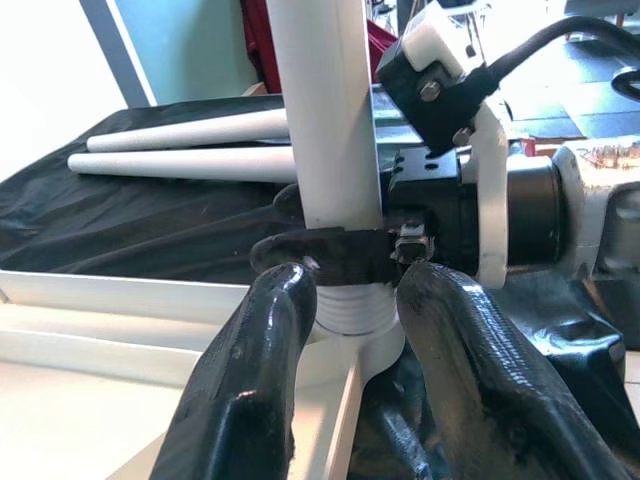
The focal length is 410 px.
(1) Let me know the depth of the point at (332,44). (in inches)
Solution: That's 5.4 in.
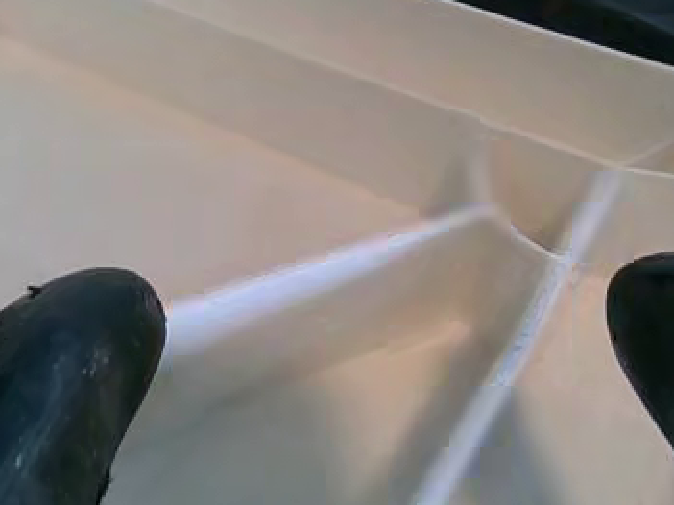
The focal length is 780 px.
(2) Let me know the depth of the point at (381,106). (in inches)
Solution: That's 7.1 in.
